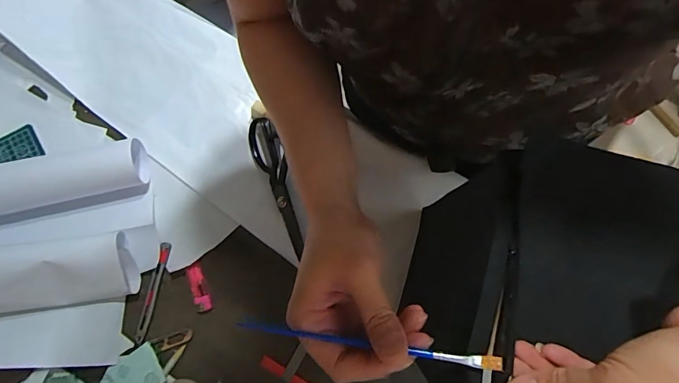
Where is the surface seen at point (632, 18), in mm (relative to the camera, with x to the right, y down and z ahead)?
(140, -82, 188)

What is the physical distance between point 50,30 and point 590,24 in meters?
0.730

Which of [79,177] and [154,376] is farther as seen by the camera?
[79,177]

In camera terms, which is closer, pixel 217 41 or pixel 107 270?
pixel 107 270

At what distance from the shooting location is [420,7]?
22.2 cm

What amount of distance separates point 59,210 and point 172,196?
15.8cm

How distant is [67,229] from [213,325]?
0.250m

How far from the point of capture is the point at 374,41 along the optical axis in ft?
0.835

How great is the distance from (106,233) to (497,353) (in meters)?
0.530

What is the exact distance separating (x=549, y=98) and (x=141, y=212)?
1.790 ft

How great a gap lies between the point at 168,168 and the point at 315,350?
0.447m

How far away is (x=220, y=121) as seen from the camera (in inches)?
24.82

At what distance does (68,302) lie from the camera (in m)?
0.550

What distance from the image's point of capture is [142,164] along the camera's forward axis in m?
0.609

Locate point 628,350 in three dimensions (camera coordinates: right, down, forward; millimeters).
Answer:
(136, 75, 186)

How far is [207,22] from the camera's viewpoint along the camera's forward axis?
661mm

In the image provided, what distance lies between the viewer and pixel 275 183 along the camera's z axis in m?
0.599

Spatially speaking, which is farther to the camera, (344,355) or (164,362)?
(164,362)

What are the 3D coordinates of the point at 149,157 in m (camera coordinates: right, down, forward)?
(-0.296, -0.053, 0.616)

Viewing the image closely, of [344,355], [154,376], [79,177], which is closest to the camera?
[344,355]

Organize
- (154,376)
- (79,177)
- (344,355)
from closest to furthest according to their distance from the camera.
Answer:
(344,355), (154,376), (79,177)

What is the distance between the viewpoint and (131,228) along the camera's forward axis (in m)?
0.568

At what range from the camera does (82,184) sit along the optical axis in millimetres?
598
